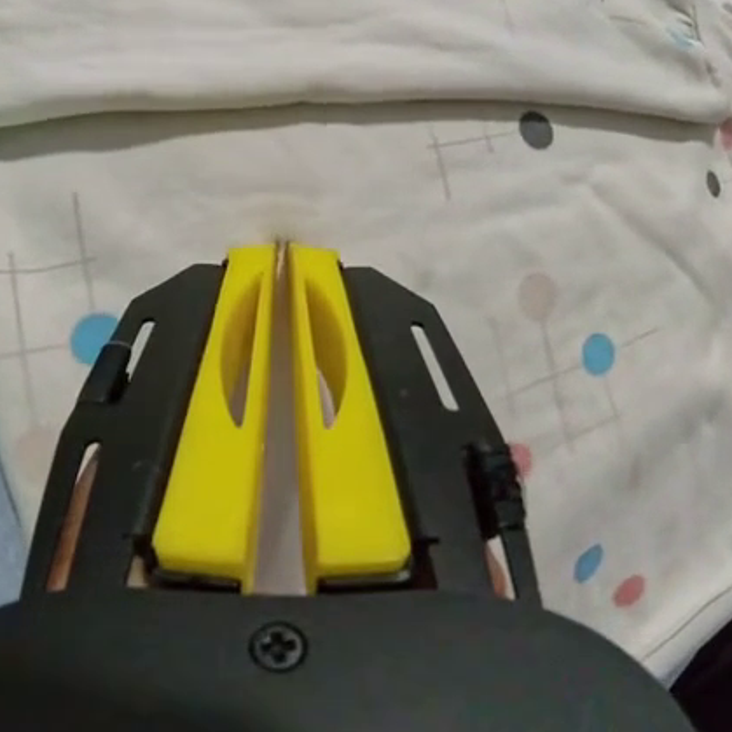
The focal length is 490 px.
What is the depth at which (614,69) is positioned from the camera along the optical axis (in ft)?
0.735

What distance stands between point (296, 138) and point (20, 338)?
13.0cm

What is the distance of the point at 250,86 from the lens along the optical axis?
163 millimetres

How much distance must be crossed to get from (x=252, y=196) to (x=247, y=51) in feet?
0.196

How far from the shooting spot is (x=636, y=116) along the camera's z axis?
0.240 metres

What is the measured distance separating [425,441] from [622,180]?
224 millimetres

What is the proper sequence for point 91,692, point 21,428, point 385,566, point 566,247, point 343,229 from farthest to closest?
point 566,247
point 343,229
point 21,428
point 385,566
point 91,692

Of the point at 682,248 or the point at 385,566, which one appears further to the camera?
the point at 682,248

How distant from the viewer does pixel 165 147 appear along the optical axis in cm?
16.3

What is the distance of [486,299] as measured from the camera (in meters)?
0.208

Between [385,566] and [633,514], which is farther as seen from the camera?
[633,514]

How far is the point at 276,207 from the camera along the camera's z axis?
179 mm

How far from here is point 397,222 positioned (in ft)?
0.639

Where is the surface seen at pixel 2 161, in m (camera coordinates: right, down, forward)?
(-0.137, -0.073, 0.142)

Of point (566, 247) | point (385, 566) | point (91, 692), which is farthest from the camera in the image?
point (566, 247)

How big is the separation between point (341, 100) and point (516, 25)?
0.112 metres

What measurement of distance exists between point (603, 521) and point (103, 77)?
0.294 metres

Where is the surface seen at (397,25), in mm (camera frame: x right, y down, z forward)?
(20, -148, 186)

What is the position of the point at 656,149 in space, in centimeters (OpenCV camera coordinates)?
(17.3, -11.4, 24.5)

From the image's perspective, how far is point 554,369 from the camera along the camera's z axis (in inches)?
8.65

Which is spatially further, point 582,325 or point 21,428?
point 582,325

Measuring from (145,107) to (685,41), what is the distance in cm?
32.6

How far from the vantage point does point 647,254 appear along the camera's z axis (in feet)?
0.784
